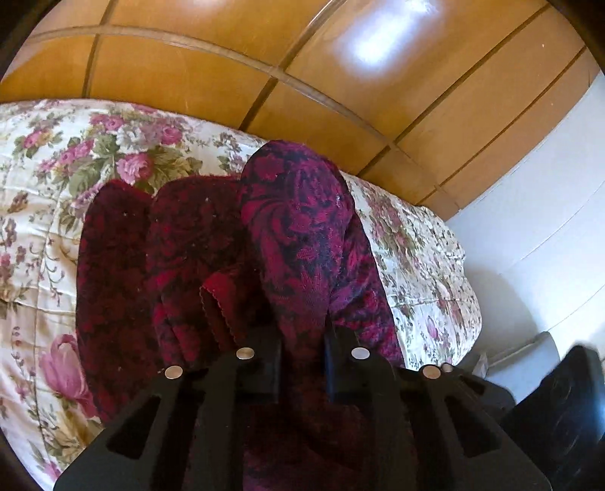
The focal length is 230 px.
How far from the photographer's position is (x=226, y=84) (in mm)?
352

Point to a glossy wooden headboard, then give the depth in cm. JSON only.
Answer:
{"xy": [264, 64], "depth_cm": 33.4}

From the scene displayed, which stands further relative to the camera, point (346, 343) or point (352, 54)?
point (352, 54)

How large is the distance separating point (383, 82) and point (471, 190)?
820 millimetres

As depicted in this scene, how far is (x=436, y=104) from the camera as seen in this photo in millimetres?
470

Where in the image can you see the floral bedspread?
(57, 181)

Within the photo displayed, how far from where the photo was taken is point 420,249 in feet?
2.161

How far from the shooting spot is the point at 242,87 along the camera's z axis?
1.211ft

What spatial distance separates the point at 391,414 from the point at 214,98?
0.516 m

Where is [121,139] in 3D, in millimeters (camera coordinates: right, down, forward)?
(-241, -157, 223)

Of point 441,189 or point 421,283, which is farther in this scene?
point 441,189

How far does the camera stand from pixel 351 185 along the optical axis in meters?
0.544

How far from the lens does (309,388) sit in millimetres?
92

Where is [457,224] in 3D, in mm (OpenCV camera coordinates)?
(869, -169, 1088)

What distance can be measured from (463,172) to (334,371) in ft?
3.375

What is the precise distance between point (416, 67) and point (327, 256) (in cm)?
56.2

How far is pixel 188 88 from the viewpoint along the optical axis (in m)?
0.333

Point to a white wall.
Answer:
(548,226)

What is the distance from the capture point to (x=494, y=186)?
892 mm

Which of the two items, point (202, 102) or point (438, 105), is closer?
point (202, 102)
